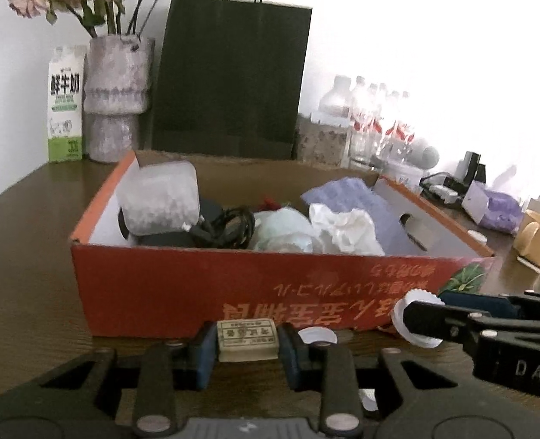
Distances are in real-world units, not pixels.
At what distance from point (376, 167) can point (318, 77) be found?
23.6 cm

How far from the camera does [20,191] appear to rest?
385mm

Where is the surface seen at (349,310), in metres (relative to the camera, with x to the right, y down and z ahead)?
(0.057, 0.063, 0.215)

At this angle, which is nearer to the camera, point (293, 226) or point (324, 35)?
point (293, 226)

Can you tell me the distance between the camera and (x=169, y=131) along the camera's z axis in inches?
21.54

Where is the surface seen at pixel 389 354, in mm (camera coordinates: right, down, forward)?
(38, 41, 89)

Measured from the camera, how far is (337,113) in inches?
26.51

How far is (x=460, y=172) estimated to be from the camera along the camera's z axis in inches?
31.99

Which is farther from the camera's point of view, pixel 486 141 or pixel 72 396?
pixel 486 141

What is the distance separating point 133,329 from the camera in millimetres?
183

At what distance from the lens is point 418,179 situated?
64.6cm

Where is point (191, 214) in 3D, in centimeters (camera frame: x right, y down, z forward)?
(-6.7, -0.5, 27.0)

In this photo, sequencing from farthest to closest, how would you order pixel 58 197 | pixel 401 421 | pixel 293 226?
pixel 58 197, pixel 293 226, pixel 401 421

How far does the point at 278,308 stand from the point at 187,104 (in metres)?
0.452

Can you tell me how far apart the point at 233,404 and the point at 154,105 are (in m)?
0.515

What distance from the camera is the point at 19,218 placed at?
311mm

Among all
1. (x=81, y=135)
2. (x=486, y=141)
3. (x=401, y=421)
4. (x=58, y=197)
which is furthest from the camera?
(x=486, y=141)

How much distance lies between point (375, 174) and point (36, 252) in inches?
16.90

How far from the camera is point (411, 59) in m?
0.665

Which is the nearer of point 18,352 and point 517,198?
point 18,352

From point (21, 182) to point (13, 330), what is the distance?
36.8 cm

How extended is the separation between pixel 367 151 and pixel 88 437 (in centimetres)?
69.4

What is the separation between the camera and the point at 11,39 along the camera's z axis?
1.556 feet
